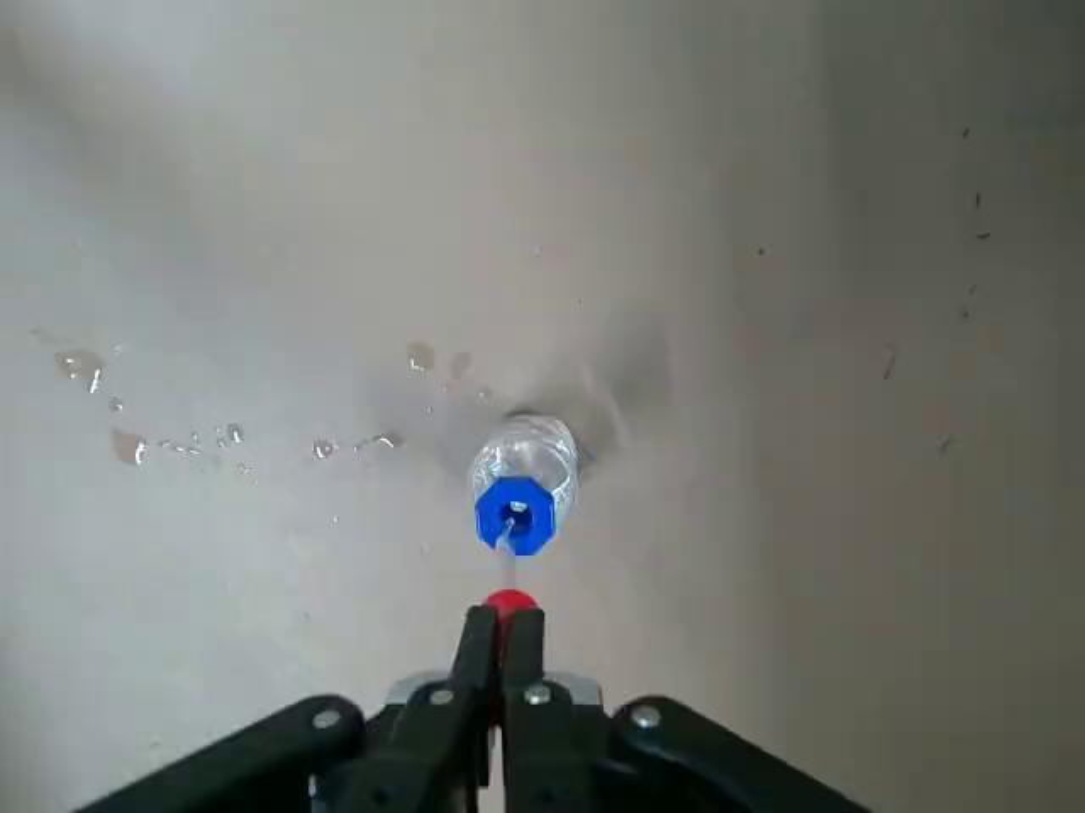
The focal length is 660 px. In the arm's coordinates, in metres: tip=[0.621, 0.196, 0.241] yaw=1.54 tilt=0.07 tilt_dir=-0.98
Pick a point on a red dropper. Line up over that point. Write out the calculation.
Red dropper: at (506, 600)
Where the gripper would land: (545, 480)
Offset right in the image ≈ 0.001 m
Offset up in the image ≈ 0.011 m (measured in the arm's xy plane; from this camera angle, the point appears below the landing spot)
Image right, in the arm's axes = (cos(yaw), sin(yaw)) = (cos(1.54), sin(1.54)) = (0.031, 1.000)
Image up, in the arm's axes = (-sin(yaw), cos(yaw)) = (-1.000, 0.031)
Move = offset right * image right + offset up * image up = 0.001 * (0.031, 1.000) + 0.011 * (-1.000, 0.031) = (-0.011, 0.001) m
Goal = tip + move = (0.621, 0.196) + (-0.011, 0.001) = (0.610, 0.197) m
Length of the move = sqrt((-0.011)^2 + 0.001^2) = 0.011 m
Already lined up (within 0.02 m)? 0.011 < 0.02, so yes
